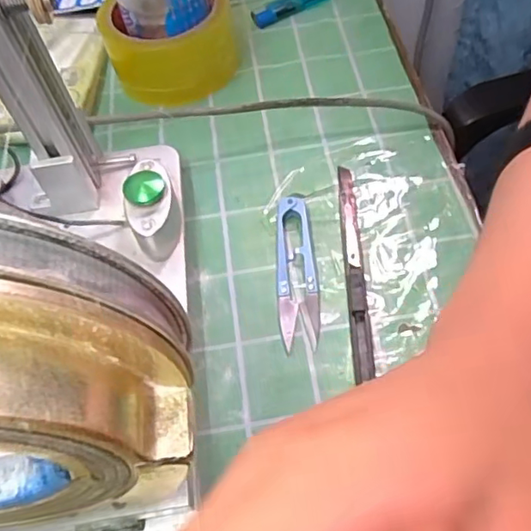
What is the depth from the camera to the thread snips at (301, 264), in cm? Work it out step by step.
Opposite edges: (301, 196), (311, 350)
Physical span across the line of sight ≈ 9.3 cm
Span in pixels = √((311 - 301)² + (350 - 196)²) = 154 px
Focal length ≈ 560 px
Depth = focal length × physical span / span in pixels = 560 × 9.3 / 154 = 33.8 cm
